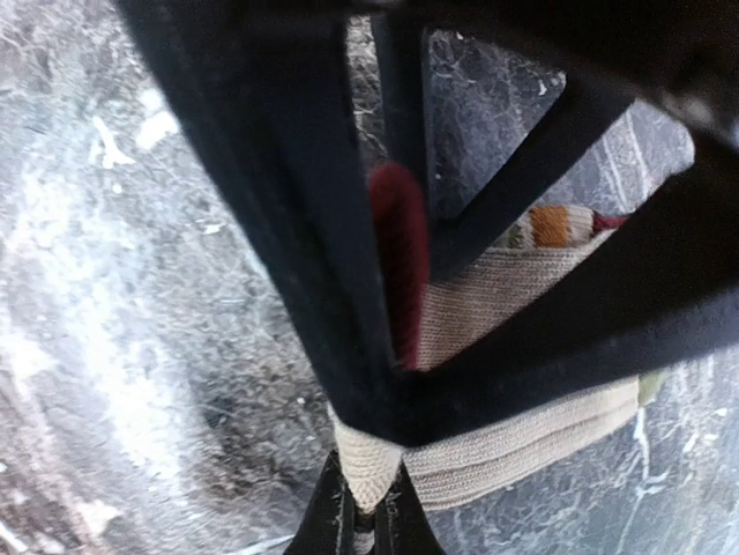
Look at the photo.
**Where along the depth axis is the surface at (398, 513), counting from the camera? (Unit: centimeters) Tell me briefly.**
The surface at (398, 513) appears at a camera distance of 6.9 cm.

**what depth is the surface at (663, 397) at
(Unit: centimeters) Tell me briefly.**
Looking through the camera, the surface at (663, 397) is about 14.6 cm away.

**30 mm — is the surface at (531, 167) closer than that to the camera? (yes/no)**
no

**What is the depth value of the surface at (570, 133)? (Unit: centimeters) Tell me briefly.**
From the viewpoint of this photo, the surface at (570, 133) is 7.1 cm away.

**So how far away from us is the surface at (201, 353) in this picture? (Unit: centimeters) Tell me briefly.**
Seen from the camera, the surface at (201, 353) lies at a depth of 9.6 cm.

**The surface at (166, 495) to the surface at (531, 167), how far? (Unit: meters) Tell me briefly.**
distance from the surface at (166, 495) to the surface at (531, 167) is roughly 0.130 m

